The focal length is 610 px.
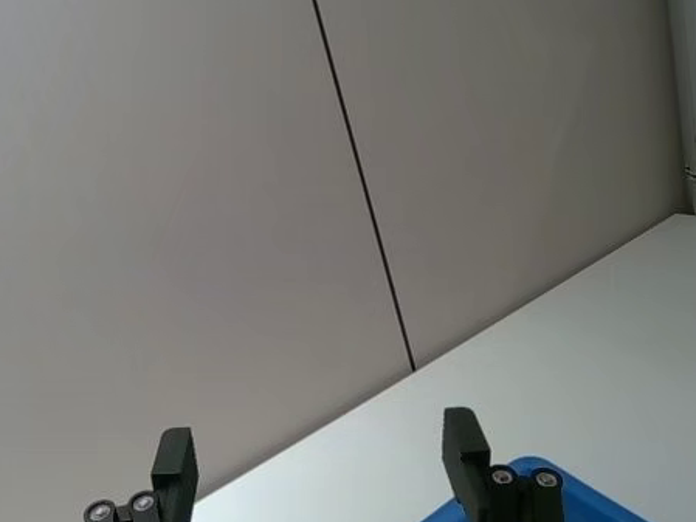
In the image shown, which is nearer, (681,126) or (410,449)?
(410,449)

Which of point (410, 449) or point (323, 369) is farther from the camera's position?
point (323, 369)

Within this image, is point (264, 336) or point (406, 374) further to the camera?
point (406, 374)

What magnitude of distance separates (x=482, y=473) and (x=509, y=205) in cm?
52.3

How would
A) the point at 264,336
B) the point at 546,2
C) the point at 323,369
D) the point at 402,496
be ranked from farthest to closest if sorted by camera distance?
the point at 546,2, the point at 323,369, the point at 264,336, the point at 402,496

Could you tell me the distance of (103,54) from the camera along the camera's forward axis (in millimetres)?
418

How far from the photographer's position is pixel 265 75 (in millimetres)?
485

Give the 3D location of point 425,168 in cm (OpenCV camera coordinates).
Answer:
(7.3, -8.9, 58.5)

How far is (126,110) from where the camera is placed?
17.07 inches

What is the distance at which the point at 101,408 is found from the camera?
0.464 metres

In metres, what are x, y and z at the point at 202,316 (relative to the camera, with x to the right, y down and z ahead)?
(-0.120, 0.046, 0.495)

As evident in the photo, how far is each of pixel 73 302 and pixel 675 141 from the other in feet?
2.301

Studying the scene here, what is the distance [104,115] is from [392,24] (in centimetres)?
26.4

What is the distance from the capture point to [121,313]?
46.0 cm

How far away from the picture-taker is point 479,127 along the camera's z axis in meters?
0.608

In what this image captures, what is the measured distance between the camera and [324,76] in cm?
51.3

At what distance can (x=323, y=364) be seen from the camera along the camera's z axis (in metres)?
0.566

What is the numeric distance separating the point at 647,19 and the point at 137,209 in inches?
23.54

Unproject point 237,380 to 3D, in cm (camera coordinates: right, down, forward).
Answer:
(-9.5, 10.2, 52.3)

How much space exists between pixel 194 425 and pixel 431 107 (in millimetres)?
355

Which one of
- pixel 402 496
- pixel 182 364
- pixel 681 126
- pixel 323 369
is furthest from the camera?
pixel 681 126

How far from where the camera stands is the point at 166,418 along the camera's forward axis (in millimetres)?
493

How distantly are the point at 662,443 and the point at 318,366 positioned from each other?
0.274 meters
